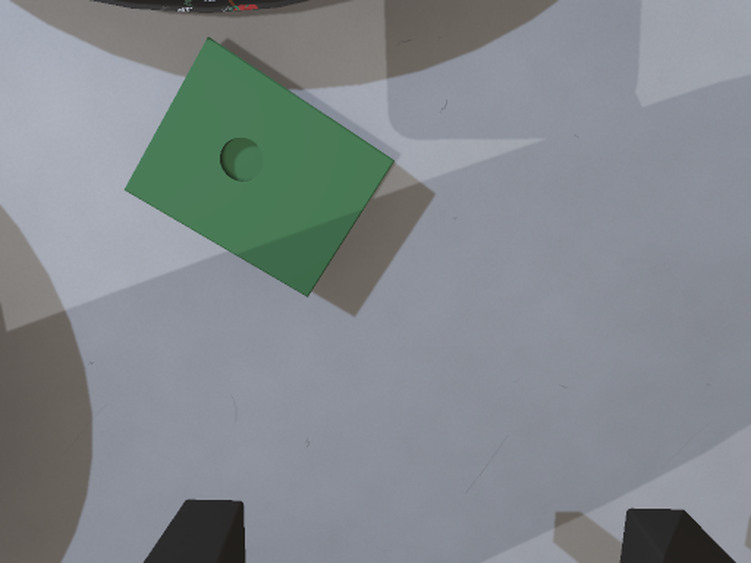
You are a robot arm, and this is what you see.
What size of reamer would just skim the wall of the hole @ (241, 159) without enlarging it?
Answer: approx. 0.5 inches
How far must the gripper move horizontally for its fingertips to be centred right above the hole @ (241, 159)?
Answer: approx. 2.7 inches
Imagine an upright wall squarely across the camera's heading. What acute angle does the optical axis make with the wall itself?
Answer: approx. 15°
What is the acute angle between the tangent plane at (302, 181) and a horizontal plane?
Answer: approx. 0°
